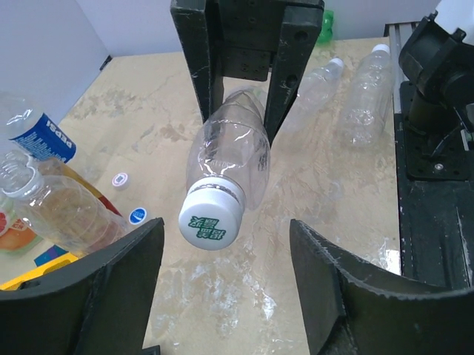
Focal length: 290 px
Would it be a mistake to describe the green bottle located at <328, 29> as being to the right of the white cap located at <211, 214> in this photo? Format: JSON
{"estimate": "no"}
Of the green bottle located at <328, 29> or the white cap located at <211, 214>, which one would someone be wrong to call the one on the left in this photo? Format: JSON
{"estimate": "the green bottle"}
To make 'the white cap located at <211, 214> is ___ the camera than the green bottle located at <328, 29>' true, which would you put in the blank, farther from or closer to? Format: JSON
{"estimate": "closer to"}
